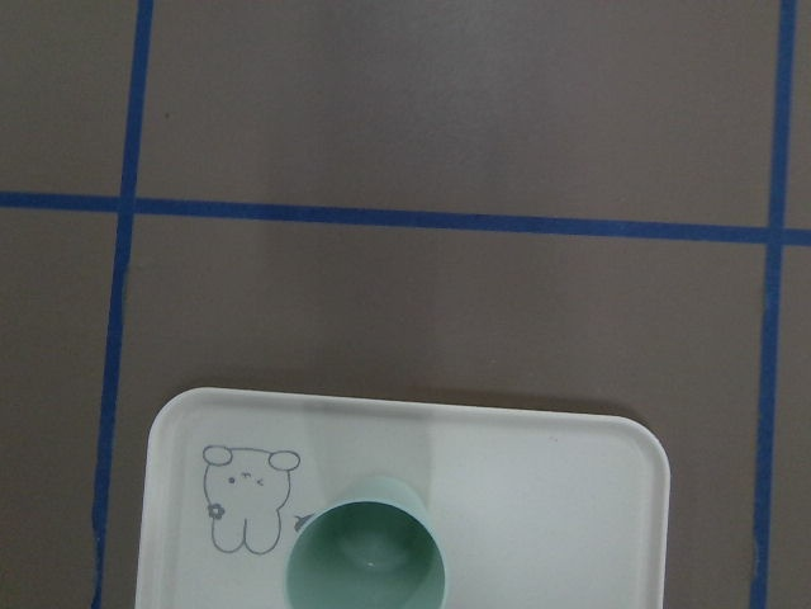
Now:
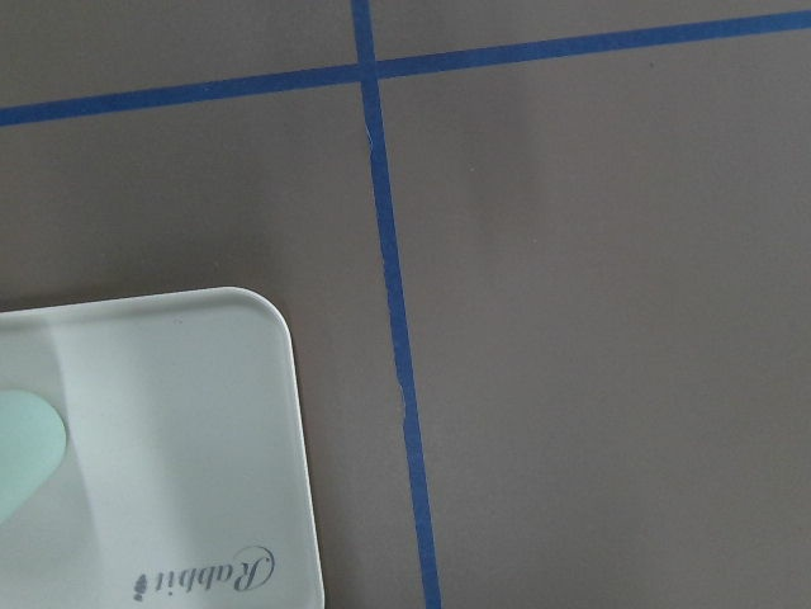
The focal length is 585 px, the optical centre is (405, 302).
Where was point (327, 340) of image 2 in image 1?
[693, 483]
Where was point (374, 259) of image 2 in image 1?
[752, 412]
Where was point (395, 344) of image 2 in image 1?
[760, 499]
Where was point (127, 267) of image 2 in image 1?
[513, 378]
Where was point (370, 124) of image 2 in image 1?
[768, 285]
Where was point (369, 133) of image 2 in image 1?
[765, 293]
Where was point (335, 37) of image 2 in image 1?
[746, 201]
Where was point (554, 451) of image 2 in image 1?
out of view
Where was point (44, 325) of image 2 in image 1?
[427, 420]
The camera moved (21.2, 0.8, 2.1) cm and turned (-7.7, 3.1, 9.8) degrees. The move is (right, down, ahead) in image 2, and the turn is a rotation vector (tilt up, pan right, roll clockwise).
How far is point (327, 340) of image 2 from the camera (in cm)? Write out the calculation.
Match in image 1: (693, 483)
Lens distortion: small
Corrected for the turn = (693, 483) rotated by (7.7, -3.1, -9.8) degrees = (666, 351)
Disparity in x = 666 − 327 = 339 px
Pixels from centre = 666 − 405 = 261 px
Depth = (focal length × move right − pixels from centre × move ahead) ÷ disparity = (585 × 21.2 − 261 × 2.1) ÷ 339 = (12402 − 548.1) ÷ 339 = 11853.9 ÷ 339 = 35.0 cm
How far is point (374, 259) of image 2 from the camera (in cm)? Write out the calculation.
Match in image 1: (752, 412)
Lens distortion: small
Corrected for the turn = (752, 412) rotated by (7.7, -3.1, -9.8) degrees = (714, 275)
Disparity in x = 714 − 374 = 340 px
Pixels from centre = 714 − 405 = 309 px
Depth = (focal length × move right − pixels from centre × move ahead) ÷ disparity = (585 × 21.2 − 309 × 2.1) ÷ 340 = (12402 − 648.9) ÷ 340 = 11753.1 ÷ 340 = 34.6 cm
